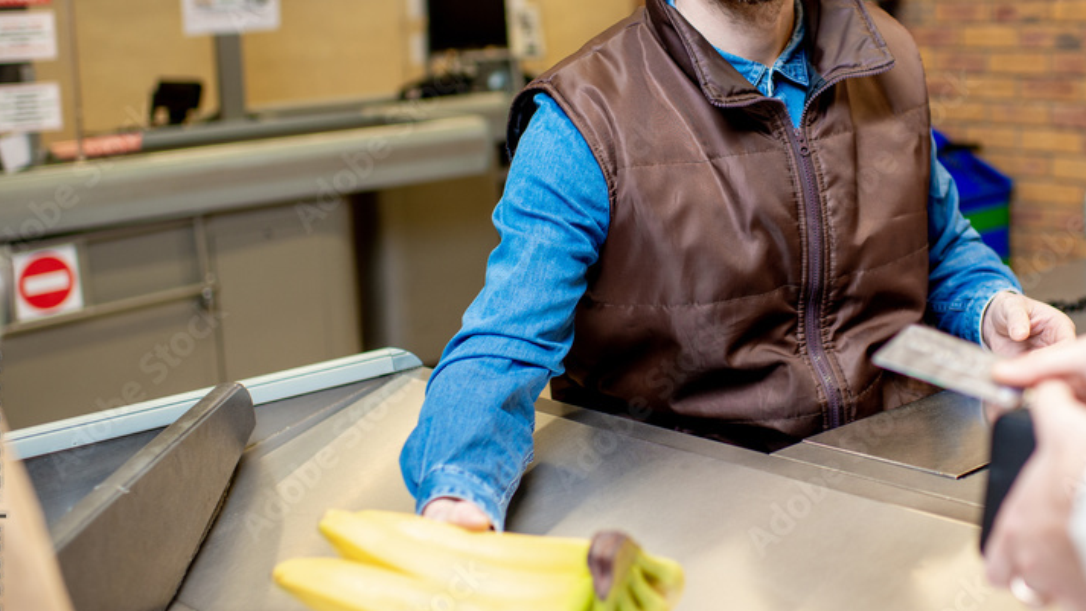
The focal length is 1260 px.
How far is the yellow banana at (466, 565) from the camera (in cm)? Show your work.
Opposite edges: (324, 538), (590, 577)
True size ≈ 19.7 cm
Size in the image = √((590 − 324)² + (577 − 538)²) = 269 px
Depth = focal length × true size / size in the image = 1260 × 19.7 / 269 = 92.3 cm
